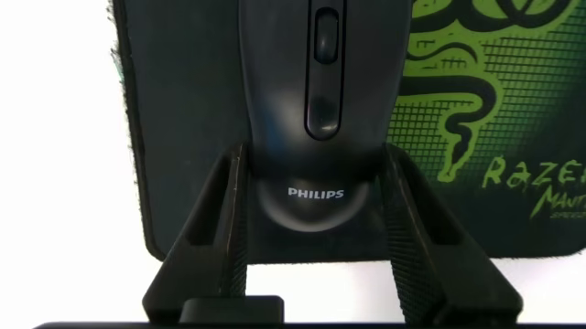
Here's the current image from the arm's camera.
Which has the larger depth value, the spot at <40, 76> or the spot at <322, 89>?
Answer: The spot at <40, 76>
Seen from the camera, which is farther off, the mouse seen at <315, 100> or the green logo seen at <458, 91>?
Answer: The green logo
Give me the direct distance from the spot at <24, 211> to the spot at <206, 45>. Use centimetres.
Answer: 12.2 centimeters
